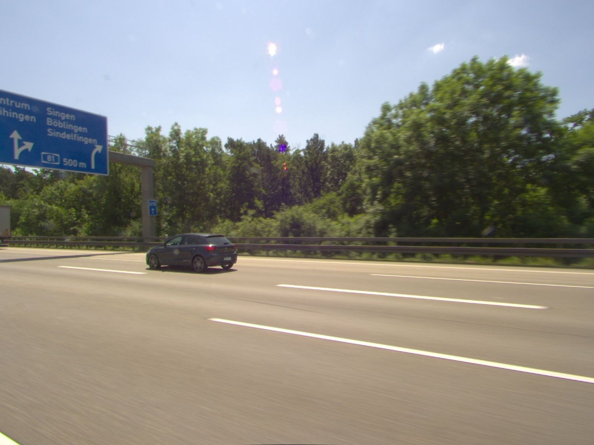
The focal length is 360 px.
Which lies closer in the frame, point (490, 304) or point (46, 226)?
point (490, 304)

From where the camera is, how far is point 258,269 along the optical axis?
1443cm

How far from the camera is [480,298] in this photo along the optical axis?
815 centimetres

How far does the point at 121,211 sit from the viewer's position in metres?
40.5

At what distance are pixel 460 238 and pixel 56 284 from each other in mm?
19199

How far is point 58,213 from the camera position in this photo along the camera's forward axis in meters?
45.3

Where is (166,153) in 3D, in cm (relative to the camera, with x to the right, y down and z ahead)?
(-1388, -704, 3844)

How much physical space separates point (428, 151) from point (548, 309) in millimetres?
16982

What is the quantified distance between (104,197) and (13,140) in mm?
20484

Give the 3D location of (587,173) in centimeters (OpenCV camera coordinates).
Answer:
(1664, -268, 2135)

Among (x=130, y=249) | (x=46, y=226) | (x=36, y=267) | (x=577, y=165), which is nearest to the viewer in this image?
(x=36, y=267)

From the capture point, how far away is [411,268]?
14.7 meters

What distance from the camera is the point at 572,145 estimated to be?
22.9 m

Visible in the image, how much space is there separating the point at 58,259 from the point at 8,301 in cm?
1345

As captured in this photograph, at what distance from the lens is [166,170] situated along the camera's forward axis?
38.4 metres

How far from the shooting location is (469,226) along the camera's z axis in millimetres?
21060

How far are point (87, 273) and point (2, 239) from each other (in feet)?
88.3

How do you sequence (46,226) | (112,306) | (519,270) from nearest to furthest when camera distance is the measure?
1. (112,306)
2. (519,270)
3. (46,226)

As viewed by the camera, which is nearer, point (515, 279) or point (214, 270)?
point (515, 279)

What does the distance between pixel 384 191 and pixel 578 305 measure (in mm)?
17489

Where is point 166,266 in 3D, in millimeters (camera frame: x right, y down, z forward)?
(-5708, 1839, 15755)

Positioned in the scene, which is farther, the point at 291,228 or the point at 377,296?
the point at 291,228

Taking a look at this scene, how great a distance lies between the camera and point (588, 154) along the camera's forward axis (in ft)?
67.1
